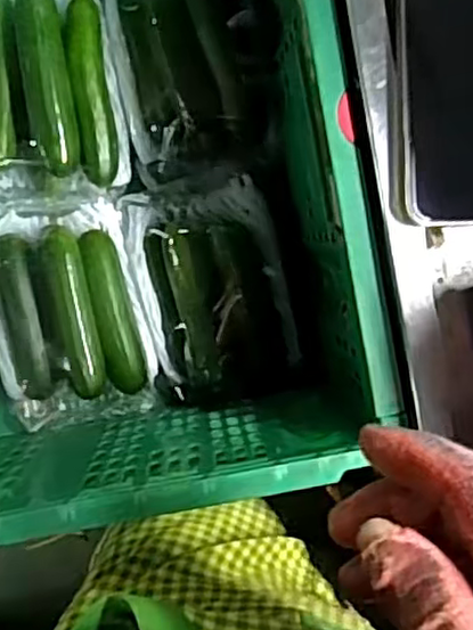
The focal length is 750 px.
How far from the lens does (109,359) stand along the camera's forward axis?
571mm

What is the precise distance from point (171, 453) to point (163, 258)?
0.157 metres

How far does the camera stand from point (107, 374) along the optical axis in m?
0.575

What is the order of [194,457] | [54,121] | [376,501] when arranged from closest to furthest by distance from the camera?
[376,501] → [194,457] → [54,121]

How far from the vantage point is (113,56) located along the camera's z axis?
56.9cm

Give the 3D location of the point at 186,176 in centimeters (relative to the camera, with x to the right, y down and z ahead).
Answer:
(-3.9, -10.9, 57.9)

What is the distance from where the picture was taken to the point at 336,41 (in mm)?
393

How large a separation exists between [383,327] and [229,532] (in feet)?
0.610

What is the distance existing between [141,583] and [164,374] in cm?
21.6

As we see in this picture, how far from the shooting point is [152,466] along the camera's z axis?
46.5 cm

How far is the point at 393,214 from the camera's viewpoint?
397 millimetres

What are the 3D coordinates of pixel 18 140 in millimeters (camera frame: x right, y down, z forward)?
(-164, -132, 555)

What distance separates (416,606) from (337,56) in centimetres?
27.9

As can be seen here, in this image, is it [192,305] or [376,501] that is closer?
[376,501]

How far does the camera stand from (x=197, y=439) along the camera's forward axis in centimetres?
50.9

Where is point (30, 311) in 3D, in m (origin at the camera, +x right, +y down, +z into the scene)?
(-0.160, -0.003, 0.576)

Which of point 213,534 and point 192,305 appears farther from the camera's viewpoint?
point 192,305

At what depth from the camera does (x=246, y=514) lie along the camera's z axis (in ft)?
1.752

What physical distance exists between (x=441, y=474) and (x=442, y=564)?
2.9cm

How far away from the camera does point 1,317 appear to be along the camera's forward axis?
0.580m

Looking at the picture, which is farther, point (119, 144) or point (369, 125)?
point (119, 144)

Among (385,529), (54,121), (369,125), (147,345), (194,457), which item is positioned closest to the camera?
(385,529)

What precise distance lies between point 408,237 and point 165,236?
218 millimetres
